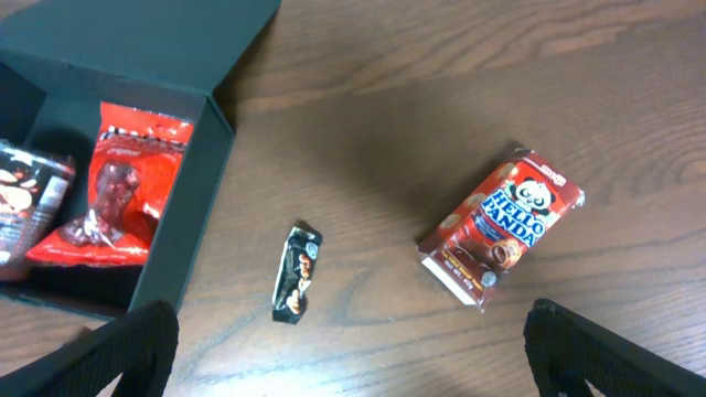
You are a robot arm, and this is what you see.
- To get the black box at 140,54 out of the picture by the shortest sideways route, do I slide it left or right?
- Left.
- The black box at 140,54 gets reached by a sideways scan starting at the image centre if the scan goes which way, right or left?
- Left.
